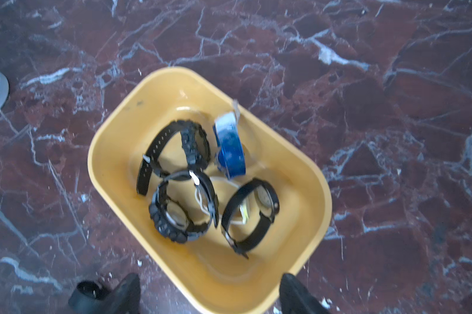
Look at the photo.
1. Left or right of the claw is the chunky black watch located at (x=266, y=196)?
Confirmed: right.
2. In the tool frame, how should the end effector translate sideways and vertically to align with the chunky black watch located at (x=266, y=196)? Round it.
The gripper should go 6 cm to the right and 3 cm down.
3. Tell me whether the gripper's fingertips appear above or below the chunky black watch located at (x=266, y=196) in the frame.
The gripper's fingertips appear below the chunky black watch located at (x=266, y=196) in the frame.
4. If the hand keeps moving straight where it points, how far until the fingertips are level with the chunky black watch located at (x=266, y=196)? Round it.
Around 12 cm to go.
